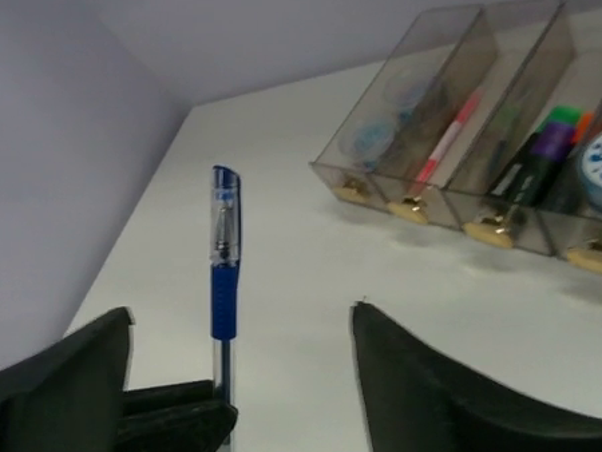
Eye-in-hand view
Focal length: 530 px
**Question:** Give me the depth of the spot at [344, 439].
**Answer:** Approximately 16.6 inches.

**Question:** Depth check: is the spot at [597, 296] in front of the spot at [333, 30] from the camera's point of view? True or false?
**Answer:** True.

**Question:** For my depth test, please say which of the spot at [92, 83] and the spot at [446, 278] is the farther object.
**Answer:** The spot at [92, 83].

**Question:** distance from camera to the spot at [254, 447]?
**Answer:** Approximately 18.1 inches.

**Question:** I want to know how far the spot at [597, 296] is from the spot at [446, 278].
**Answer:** Approximately 4.5 inches.

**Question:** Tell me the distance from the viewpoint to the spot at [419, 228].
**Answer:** Approximately 20.0 inches.

